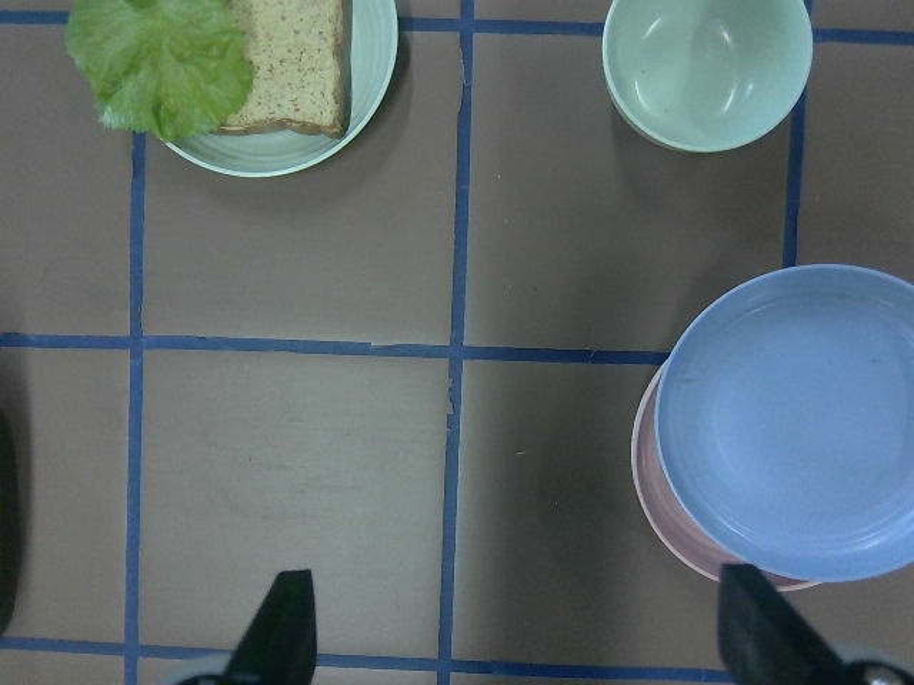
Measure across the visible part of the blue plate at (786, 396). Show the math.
Actual size ≈ 19.8 cm
Opposite edges: (784, 270), (784, 574)
Size in the image = 574 − 270 = 304 px
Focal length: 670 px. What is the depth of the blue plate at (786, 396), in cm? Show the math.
Distance from the camera = focal length × actual size / size in the image = 670 × 19.8 / 304 = 43.6 cm
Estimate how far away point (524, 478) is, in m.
0.491
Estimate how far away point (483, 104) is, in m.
0.471
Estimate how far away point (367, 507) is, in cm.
49.4
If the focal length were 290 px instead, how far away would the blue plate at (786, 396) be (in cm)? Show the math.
Distance from the camera = focal length × actual size / size in the image = 290 × 19.8 / 304 = 18.9 cm
